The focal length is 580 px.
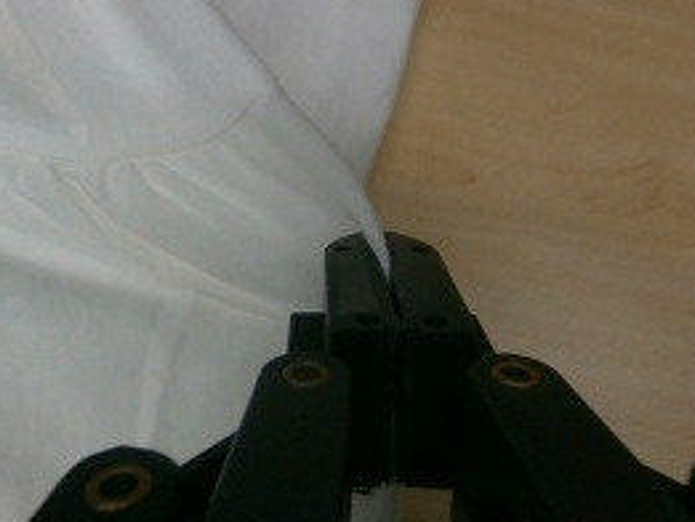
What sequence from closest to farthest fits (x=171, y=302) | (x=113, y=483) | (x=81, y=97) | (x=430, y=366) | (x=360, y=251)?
(x=113, y=483)
(x=430, y=366)
(x=360, y=251)
(x=171, y=302)
(x=81, y=97)

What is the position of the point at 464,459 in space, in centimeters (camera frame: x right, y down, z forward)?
(1.5, 2.6, 7.8)

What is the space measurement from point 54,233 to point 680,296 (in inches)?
6.22

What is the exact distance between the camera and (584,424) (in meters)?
0.066

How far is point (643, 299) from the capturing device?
142 mm

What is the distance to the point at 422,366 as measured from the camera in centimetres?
7.9

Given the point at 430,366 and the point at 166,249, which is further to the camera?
the point at 166,249

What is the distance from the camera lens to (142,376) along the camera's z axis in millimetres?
125

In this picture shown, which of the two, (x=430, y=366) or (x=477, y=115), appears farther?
(x=477, y=115)

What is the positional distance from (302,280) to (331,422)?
7.7 centimetres

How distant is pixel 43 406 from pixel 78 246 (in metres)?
0.043

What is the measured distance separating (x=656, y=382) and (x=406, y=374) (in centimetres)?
8.2

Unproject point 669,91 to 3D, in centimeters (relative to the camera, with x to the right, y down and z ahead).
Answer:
(9.3, -4.9, 17.0)

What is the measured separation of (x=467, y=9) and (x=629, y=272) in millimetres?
95

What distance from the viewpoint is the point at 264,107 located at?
166mm

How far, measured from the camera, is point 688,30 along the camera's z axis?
7.14 inches

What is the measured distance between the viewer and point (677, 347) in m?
0.137

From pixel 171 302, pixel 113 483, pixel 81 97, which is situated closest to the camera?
pixel 113 483

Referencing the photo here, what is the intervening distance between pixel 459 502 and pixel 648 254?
96 mm

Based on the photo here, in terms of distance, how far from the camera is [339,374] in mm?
73

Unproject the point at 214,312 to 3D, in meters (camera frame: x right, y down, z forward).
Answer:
(-0.032, 0.012, 0.136)

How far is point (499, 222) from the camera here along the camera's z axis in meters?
0.150

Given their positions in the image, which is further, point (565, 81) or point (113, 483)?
point (565, 81)
